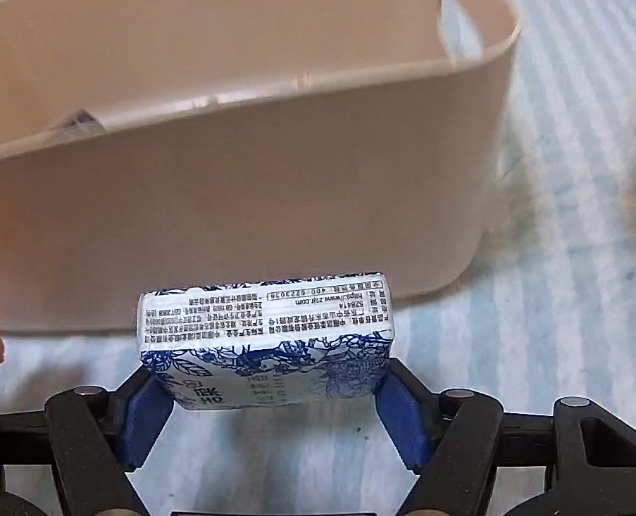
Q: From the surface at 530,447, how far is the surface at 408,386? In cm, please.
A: approx 3.1 cm
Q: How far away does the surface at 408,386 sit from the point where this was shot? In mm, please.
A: The camera is 109 mm from the surface at 408,386.
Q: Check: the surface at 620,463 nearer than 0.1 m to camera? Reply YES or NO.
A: YES.
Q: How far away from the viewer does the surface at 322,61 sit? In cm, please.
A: 31.9 cm.
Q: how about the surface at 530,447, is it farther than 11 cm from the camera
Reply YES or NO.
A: NO.
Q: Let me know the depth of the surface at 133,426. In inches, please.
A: That's 3.8 in.
